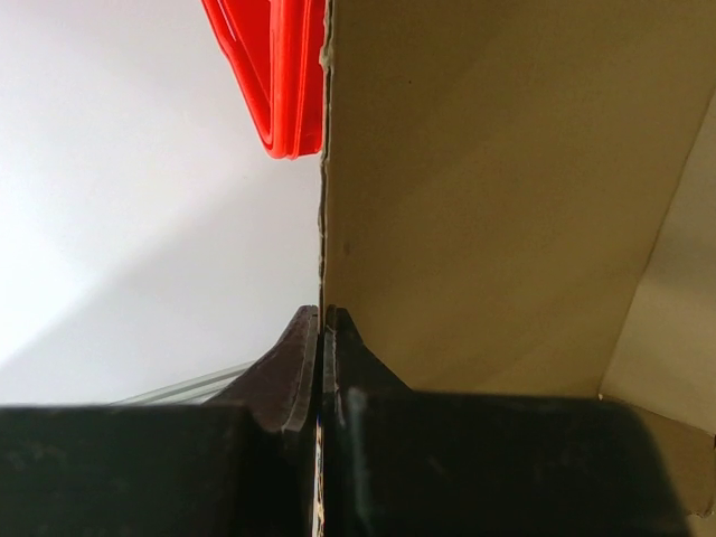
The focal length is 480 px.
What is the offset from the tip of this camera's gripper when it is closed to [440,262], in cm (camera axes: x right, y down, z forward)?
(4.8, -1.9, 3.4)

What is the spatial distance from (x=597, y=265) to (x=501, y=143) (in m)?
0.104

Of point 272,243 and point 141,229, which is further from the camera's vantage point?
point 272,243

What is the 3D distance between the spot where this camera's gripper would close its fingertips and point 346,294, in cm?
2.1

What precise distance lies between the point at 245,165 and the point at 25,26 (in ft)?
0.833

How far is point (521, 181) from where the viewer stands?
0.605ft

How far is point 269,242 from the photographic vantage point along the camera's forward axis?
687 millimetres

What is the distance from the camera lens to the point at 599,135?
7.61 inches

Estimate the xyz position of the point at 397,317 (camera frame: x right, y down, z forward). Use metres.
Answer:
(0.015, 0.018, 0.184)

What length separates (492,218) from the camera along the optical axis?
186 mm

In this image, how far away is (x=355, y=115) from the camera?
0.438ft

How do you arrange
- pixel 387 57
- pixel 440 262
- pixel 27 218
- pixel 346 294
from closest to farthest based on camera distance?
pixel 387 57 < pixel 346 294 < pixel 440 262 < pixel 27 218

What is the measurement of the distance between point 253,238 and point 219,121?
0.633 ft

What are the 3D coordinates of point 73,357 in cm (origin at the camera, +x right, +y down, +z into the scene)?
(-43.6, 13.6, 70.0)

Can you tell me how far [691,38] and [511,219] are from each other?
0.098 meters

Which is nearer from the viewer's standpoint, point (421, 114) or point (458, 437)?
point (458, 437)

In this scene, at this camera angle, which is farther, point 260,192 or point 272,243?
point 272,243

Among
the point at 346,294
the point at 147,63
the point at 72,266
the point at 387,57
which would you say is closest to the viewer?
the point at 387,57

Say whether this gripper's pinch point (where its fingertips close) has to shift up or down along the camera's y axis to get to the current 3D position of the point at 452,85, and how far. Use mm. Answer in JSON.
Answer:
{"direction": "up", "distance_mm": 73}

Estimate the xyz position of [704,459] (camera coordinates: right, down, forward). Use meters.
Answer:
(0.191, 0.106, 0.280)

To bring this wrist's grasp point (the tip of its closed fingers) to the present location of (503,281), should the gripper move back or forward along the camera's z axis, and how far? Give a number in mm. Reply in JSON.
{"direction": "forward", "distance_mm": 60}

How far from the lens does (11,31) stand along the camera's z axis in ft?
1.263

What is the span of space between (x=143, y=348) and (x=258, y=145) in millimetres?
404

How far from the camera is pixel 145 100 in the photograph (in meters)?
0.470

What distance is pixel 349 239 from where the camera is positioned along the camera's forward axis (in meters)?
0.153

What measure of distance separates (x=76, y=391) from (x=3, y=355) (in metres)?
0.150

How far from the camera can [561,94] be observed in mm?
173
